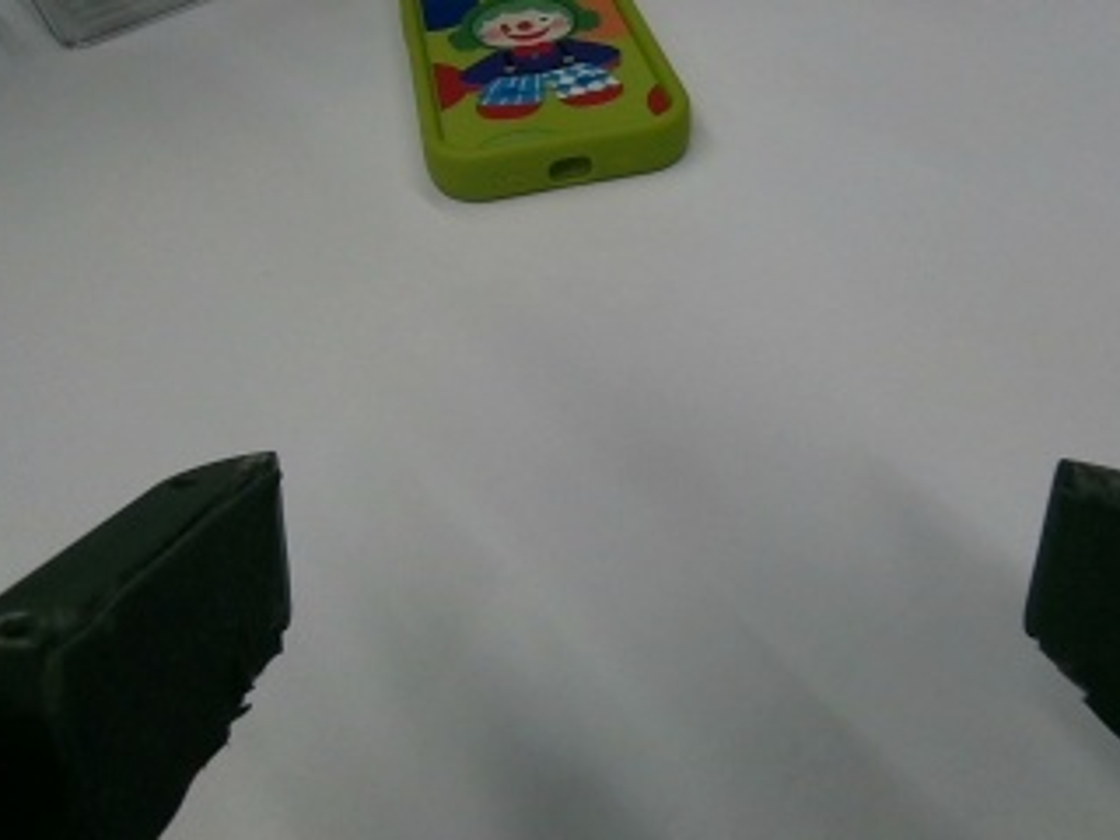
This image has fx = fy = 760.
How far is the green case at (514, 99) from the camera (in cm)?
21.8
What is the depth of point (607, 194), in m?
0.208
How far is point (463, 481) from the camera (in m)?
0.155
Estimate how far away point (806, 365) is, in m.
0.168
